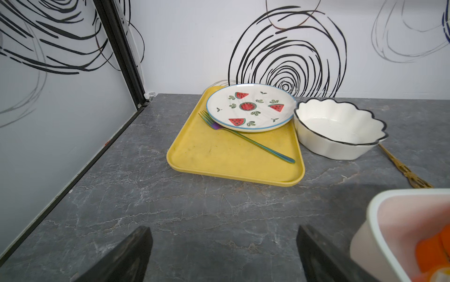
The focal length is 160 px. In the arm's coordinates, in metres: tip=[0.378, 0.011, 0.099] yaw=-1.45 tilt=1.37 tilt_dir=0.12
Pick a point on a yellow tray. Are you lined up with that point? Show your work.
Yellow tray: at (205, 151)
Going straight down, the gripper lands at: (223, 279)
Offset right in the image ≈ -0.032 m
Offset up in the image ≈ 0.170 m
Image right, in the arm's axes = (cos(yaw), sin(yaw)) = (cos(-1.45), sin(-1.45)) = (0.121, -0.993)
Image up, in the arm's axes = (-sin(yaw), cos(yaw)) = (0.993, 0.121)
Move = offset right · image right + offset up · image up = -0.032 · (0.121, -0.993) + 0.170 · (0.993, 0.121) = (0.165, 0.052) m
Goal = tip + move = (0.378, 0.011) + (0.165, 0.052) = (0.543, 0.063) m
Distance to move = √(0.165² + 0.052²) = 0.173 m
Lined up (within 0.02 m)? 0.173 ≥ 0.02, so no
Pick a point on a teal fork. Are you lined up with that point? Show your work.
Teal fork: at (216, 126)
Going straight down, the gripper lands at: (223, 279)
Offset right in the image ≈ -0.013 m
Offset up in the image ≈ 0.237 m
Image right, in the arm's axes = (cos(yaw), sin(yaw)) = (cos(-1.45), sin(-1.45)) = (0.121, -0.993)
Image up, in the arm's axes = (-sin(yaw), cos(yaw)) = (0.993, 0.121)
Move = offset right · image right + offset up · image up = -0.013 · (0.121, -0.993) + 0.237 · (0.993, 0.121) = (0.234, 0.042) m
Goal = tip + move = (0.378, 0.011) + (0.234, 0.042) = (0.612, 0.053) m
Distance to move = √(0.234² + 0.042²) = 0.238 m
Lined up (within 0.02 m)? 0.238 ≥ 0.02, so no
